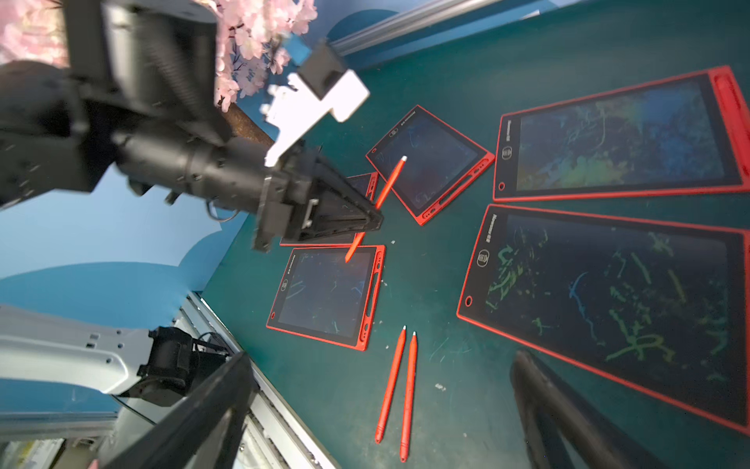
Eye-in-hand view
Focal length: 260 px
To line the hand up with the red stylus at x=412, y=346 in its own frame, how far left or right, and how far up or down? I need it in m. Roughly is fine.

The alignment correction needed for the red stylus at x=412, y=346 in the gripper frame is 0.04 meters to the right and 0.19 meters down.

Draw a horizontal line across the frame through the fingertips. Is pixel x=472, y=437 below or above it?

In the frame, pixel x=472, y=437 is below the fingertips.

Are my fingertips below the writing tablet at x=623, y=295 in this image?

Yes.

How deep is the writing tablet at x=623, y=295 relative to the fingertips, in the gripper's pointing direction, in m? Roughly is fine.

The approach-axis offset between the TCP and the writing tablet at x=623, y=295 is 0.13 meters.

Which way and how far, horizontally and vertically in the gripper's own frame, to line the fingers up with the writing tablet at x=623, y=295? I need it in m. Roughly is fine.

In the tool frame, pointing the fingers straight at the writing tablet at x=623, y=295 calls for a shift of 0.23 meters to the right and 0.08 meters down.

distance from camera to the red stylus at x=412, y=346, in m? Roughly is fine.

Along the camera's viewing axis, the red stylus at x=412, y=346 is 0.32 meters out.

